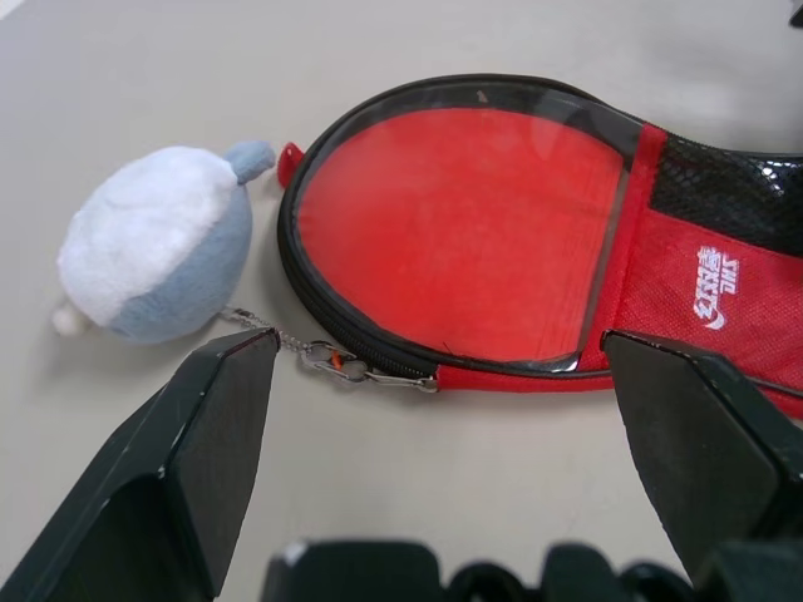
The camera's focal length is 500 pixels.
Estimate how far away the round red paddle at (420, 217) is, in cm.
22.9
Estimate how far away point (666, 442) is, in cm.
8.1
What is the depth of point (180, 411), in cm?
6.6
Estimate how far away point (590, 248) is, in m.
0.223
